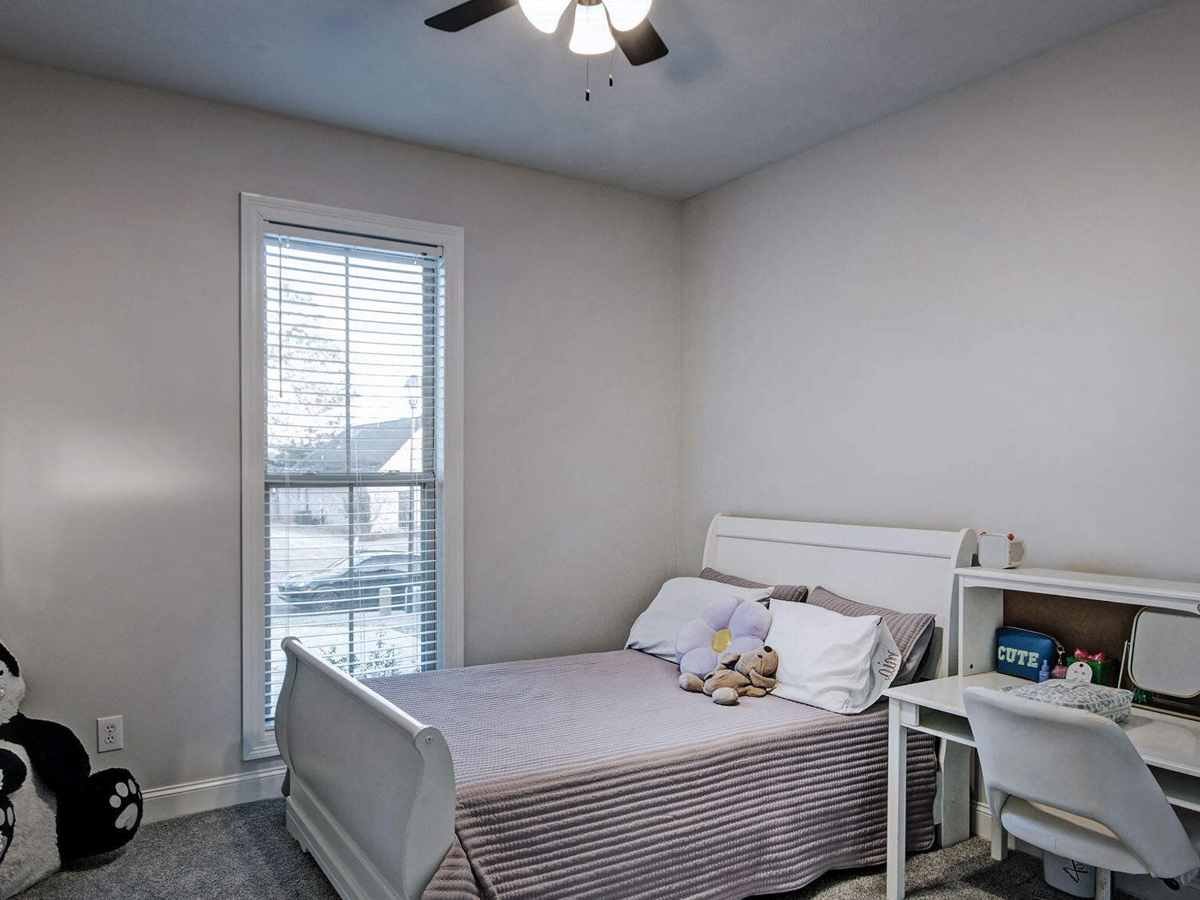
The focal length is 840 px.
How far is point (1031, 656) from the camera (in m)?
2.98
